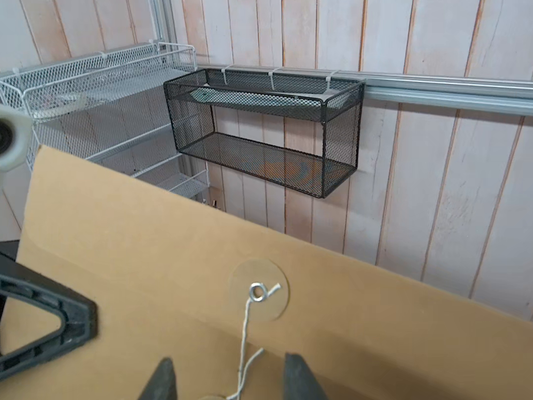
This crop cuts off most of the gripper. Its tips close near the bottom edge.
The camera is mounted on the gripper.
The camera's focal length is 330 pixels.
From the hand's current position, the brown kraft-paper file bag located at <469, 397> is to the right.
